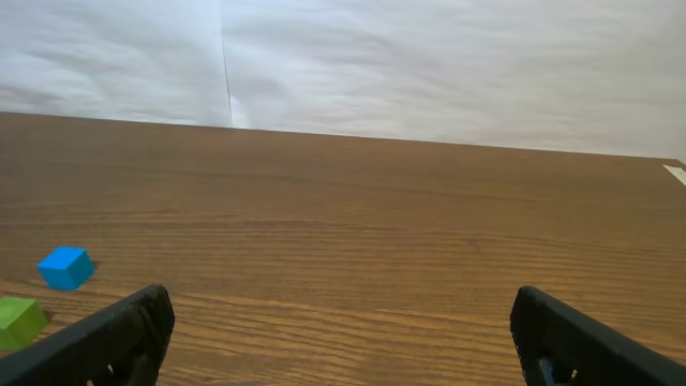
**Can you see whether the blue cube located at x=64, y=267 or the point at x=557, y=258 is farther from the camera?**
The point at x=557, y=258.

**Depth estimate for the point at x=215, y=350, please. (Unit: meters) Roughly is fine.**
~0.27 m.

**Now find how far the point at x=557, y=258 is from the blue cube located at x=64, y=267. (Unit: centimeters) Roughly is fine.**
~48 cm.

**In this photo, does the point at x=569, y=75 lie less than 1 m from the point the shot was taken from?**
Yes.

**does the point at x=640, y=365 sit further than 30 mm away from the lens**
Yes.

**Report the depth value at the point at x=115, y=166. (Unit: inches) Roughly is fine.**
~20 in.

